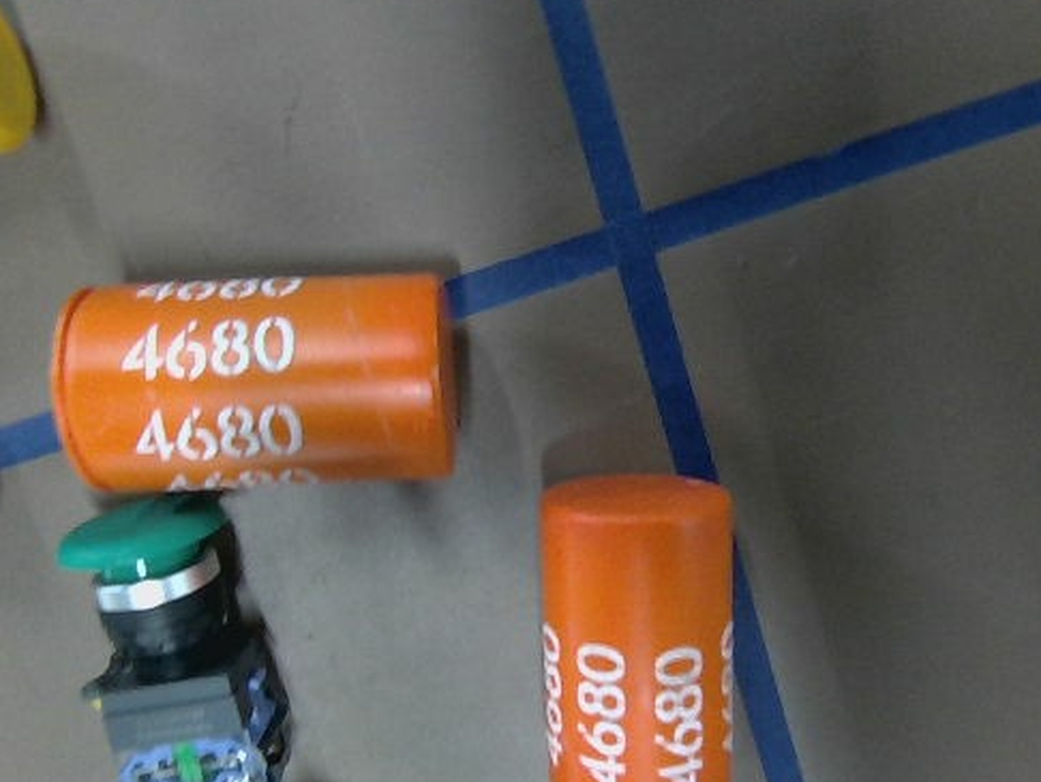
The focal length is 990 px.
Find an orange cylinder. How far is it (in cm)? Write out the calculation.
Location: (637, 547)
Edge pixels: (545, 662), (731, 662)
Size in pixels = 731 - 545 = 186 px
True size: about 4.4 cm
Depth = focal length * true size / size in pixels = 990 * 4.4 / 186 = 23.4 cm
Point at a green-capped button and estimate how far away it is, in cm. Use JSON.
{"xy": [146, 538], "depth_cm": 22.2}
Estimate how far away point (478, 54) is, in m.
0.23
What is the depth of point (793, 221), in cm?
24.4
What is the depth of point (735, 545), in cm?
26.2
